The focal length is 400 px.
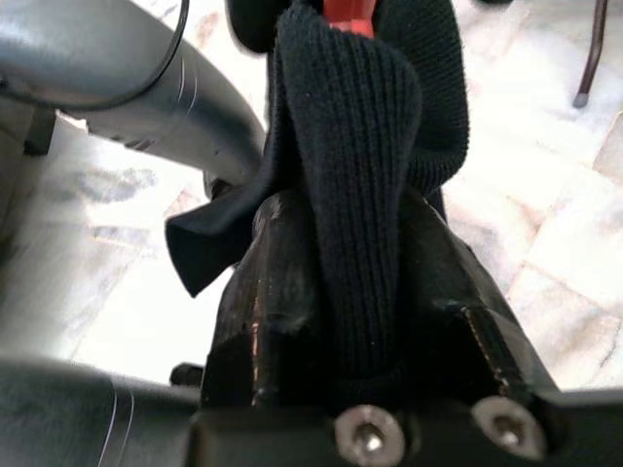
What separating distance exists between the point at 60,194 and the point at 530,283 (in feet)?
3.630

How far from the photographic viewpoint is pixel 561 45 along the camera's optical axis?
3.176 ft

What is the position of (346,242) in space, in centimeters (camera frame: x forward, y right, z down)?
(6.0, 0.5, 0.2)

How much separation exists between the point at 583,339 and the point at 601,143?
1.440ft

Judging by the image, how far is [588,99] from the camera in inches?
35.58

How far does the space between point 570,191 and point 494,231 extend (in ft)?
0.631

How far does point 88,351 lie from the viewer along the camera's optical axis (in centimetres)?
85.4

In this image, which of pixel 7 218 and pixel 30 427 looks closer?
pixel 30 427

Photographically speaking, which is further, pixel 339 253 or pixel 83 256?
pixel 83 256

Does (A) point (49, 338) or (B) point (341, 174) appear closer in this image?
(B) point (341, 174)

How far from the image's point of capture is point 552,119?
900 millimetres

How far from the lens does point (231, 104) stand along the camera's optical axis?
1.121ft

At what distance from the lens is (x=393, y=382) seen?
6.2 centimetres

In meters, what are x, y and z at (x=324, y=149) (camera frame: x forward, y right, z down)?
(0.061, 0.002, -0.012)

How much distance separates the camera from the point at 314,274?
63mm

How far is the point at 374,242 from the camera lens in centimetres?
6.0

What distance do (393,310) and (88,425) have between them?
0.741 feet

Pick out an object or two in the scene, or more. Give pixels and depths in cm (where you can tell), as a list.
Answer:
- red hanger (348, 11)
- garment (355, 146): 6.0 cm
